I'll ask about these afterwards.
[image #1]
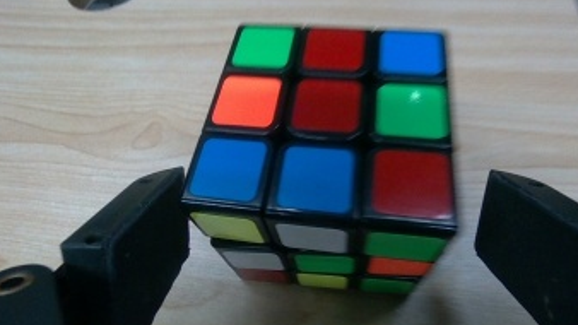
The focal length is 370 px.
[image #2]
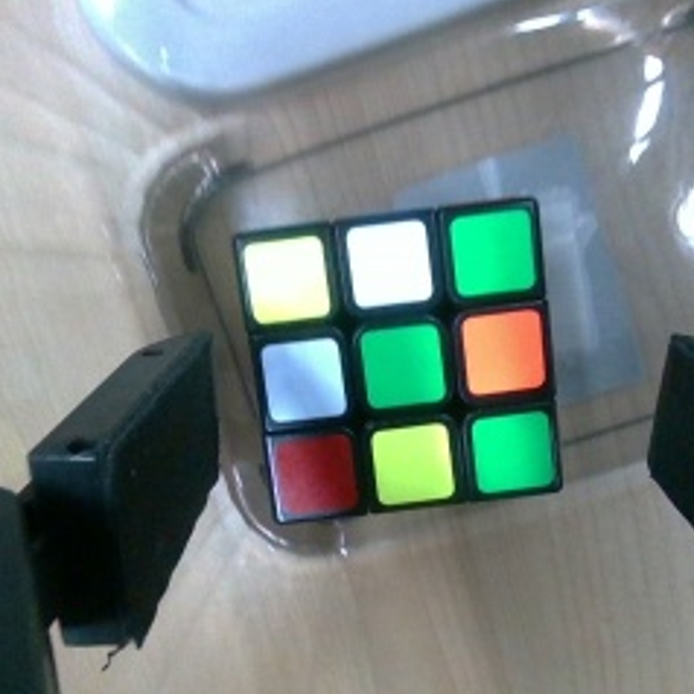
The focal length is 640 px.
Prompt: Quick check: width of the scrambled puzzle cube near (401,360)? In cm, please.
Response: Approximately 5.2 cm.

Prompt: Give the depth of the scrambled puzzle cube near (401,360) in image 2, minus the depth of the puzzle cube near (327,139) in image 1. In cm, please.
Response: 3.9 cm.

